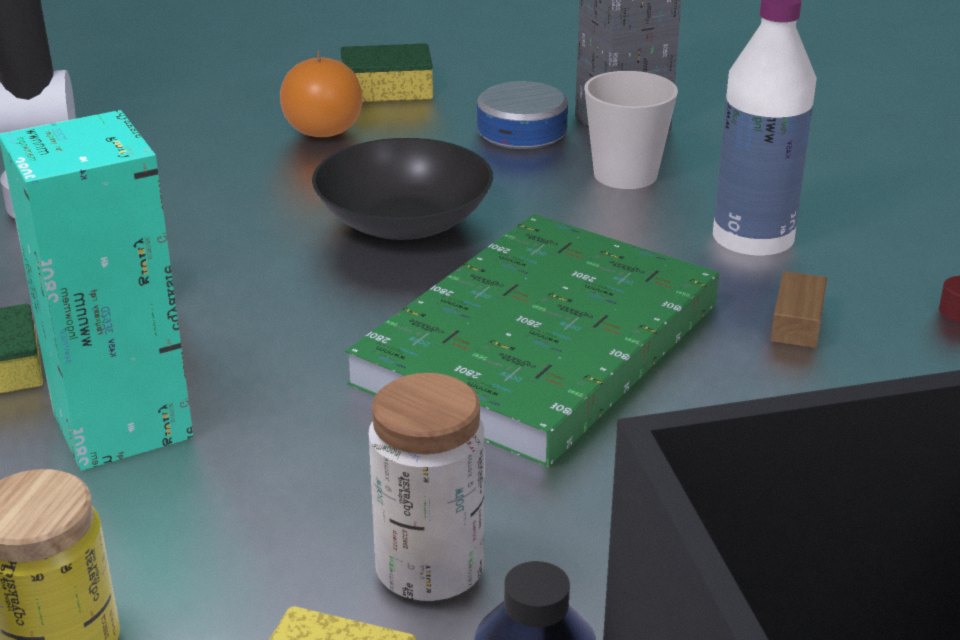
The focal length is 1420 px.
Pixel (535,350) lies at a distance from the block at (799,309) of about 20.3 cm.
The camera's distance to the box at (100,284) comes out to 85.3 cm.
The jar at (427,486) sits 75.9 cm from the camera.
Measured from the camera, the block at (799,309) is 103.1 cm away.
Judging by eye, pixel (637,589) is 59.1 cm from the camera.
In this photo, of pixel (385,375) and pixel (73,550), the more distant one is pixel (385,375).
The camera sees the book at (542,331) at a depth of 100.0 cm.
